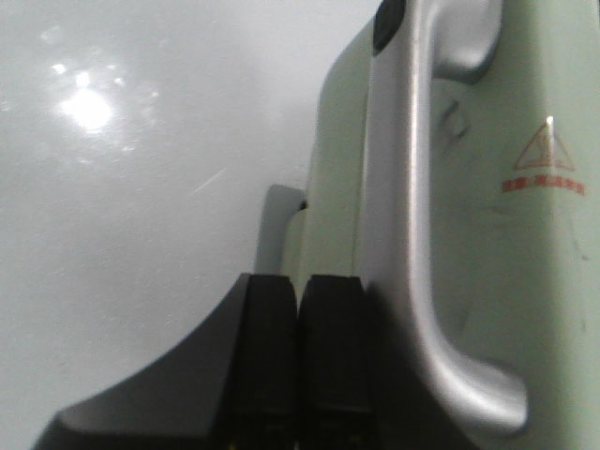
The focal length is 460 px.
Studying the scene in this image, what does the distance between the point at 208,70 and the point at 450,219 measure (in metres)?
0.288

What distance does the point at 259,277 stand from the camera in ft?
0.376

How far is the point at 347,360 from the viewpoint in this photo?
0.269 feet

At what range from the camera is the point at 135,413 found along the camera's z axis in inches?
2.49

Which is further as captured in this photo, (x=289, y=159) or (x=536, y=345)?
(x=289, y=159)

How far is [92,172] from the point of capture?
1.025 feet

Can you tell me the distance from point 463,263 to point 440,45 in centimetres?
6.5

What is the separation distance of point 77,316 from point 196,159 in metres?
0.135

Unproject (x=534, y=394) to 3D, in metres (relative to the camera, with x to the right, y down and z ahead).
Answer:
(0.053, 0.043, 0.106)

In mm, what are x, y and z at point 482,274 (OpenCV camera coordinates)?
(50, 19, 128)

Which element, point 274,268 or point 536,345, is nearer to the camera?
point 536,345

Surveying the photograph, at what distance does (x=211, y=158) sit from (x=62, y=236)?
0.385ft

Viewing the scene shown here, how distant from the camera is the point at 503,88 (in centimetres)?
14.0

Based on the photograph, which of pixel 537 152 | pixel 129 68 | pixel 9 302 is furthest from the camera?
pixel 129 68

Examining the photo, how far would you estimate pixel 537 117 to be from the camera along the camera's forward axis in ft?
0.419

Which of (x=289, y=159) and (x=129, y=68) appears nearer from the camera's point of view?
(x=129, y=68)

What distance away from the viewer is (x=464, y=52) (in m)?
0.142

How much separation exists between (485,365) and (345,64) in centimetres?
16.7

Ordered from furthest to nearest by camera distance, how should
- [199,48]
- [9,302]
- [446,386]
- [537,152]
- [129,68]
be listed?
[199,48] → [129,68] → [9,302] → [537,152] → [446,386]

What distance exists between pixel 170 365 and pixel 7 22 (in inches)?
13.06

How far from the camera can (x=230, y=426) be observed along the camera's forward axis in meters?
0.071

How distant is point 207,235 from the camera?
1.110 ft

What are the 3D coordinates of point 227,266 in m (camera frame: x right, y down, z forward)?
(-0.054, 0.046, 0.339)
